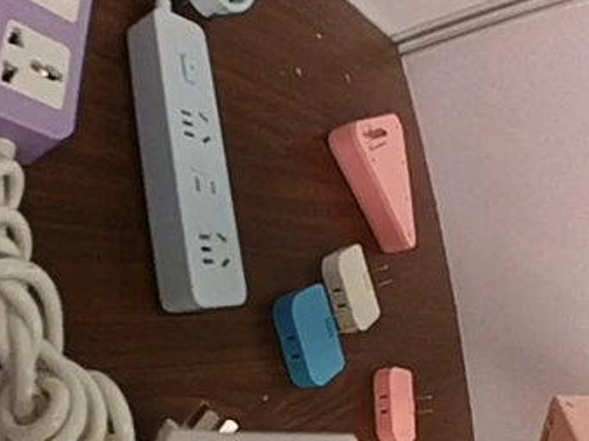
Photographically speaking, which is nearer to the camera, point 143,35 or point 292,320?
point 143,35

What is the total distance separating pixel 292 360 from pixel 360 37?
457 mm

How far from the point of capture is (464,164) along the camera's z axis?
0.821m

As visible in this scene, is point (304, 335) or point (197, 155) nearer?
point (197, 155)

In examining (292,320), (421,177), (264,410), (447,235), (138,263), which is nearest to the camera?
(138,263)

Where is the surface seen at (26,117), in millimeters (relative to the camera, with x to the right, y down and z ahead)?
(-106, -44, 217)

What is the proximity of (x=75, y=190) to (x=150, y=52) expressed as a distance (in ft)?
0.306

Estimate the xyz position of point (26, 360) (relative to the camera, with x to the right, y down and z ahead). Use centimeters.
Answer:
(-9.1, 4.6, 17.9)

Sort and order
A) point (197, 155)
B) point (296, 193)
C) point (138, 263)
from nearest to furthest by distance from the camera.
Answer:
point (138, 263), point (197, 155), point (296, 193)

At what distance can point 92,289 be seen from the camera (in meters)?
0.262

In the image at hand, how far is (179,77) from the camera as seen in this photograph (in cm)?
31.5

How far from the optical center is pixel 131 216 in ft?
0.972

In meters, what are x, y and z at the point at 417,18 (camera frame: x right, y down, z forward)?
(0.182, -0.300, 0.819)

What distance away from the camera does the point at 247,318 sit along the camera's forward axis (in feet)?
1.175

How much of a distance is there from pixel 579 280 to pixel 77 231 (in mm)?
666

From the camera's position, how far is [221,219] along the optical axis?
12.40 inches

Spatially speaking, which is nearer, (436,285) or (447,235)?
(436,285)

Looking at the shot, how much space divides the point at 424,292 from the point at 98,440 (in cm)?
51.0

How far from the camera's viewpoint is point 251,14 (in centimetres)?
47.0

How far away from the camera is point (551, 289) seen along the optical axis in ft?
2.410

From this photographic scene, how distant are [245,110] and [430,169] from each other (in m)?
0.487

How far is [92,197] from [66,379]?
111mm

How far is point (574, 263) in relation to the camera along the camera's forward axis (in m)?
0.723
